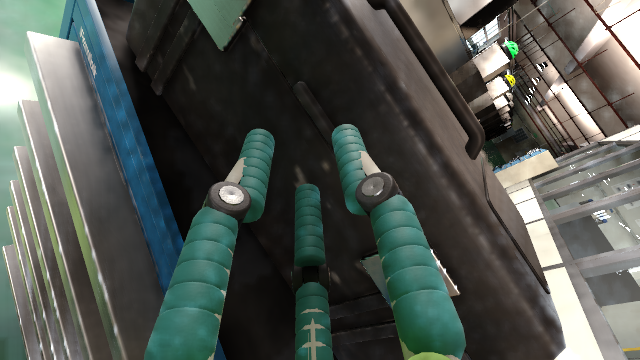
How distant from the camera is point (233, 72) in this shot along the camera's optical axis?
7.87 inches

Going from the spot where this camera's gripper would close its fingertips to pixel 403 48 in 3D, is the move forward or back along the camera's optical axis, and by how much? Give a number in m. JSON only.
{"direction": "forward", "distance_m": 0.122}

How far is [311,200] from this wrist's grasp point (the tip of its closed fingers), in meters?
0.018

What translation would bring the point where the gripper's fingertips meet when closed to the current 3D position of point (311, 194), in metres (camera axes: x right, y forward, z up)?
(0.003, 0.013, -0.011)

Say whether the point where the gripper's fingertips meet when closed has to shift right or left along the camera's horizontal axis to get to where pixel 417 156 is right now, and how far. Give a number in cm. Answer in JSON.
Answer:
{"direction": "right", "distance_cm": 6.4}

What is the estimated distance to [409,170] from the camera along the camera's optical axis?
162 millimetres

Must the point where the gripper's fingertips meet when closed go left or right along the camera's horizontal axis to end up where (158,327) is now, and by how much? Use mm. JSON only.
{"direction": "left", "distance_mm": 27}

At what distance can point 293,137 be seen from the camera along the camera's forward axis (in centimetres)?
19.3

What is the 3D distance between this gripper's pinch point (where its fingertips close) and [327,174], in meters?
0.060

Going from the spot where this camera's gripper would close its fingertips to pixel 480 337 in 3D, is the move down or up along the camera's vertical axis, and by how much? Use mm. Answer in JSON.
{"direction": "down", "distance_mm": 106}

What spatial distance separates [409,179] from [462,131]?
0.514ft

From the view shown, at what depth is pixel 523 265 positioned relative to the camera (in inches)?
6.75

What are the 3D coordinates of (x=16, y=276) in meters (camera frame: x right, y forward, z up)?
(-0.616, 0.546, -0.196)

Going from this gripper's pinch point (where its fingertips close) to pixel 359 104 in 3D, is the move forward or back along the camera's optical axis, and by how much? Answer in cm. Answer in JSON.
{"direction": "forward", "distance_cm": 3.4}

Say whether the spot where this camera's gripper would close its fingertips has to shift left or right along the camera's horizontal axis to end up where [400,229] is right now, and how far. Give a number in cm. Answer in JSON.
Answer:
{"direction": "right", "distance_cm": 2.9}

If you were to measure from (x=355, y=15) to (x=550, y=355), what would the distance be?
0.233m

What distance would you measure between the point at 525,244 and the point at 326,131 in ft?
0.583

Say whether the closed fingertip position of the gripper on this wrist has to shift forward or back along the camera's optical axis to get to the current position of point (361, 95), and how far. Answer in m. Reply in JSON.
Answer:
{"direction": "forward", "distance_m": 0.032}

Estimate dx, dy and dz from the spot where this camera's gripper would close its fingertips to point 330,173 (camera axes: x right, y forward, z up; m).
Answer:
(0.014, 0.058, 0.001)

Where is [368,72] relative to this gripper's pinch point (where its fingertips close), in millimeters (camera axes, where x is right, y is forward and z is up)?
(35, 27, 59)
